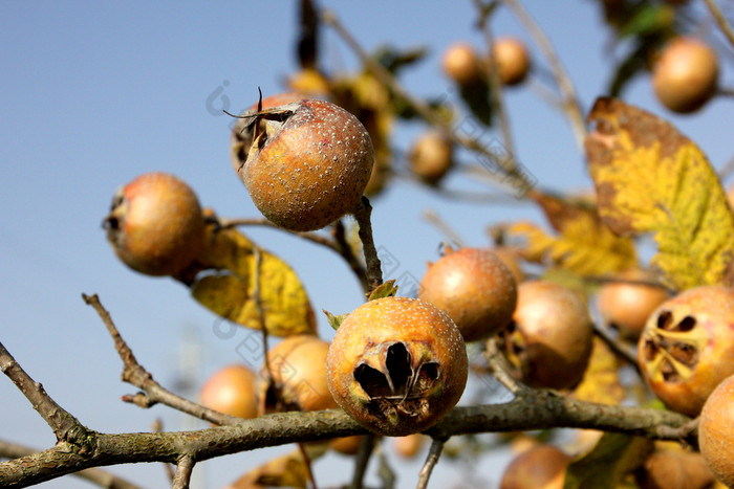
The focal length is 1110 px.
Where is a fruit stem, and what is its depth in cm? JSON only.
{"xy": [368, 243], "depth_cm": 25.1}
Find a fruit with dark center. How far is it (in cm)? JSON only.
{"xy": [397, 365], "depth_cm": 23.1}
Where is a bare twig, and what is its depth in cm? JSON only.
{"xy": [147, 378], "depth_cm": 27.2}
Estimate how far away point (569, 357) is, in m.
0.336
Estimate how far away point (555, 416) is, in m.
0.277
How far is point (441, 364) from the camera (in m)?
0.226
